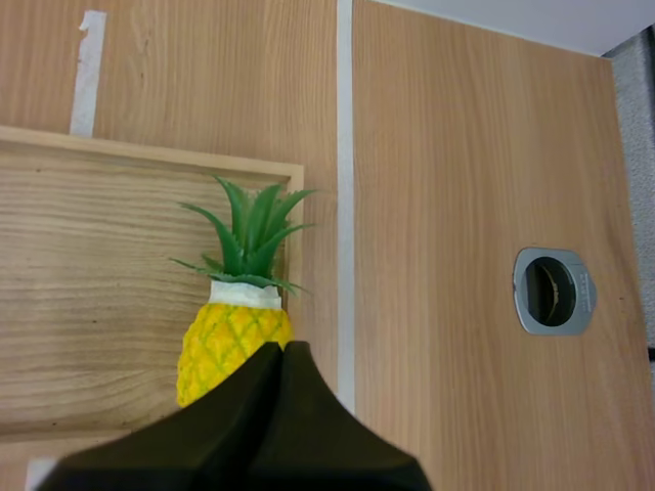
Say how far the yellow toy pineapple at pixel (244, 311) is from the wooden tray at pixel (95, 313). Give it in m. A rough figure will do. 0.09
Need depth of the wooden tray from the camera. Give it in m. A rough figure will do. 0.21
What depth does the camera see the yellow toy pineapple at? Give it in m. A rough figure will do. 0.18
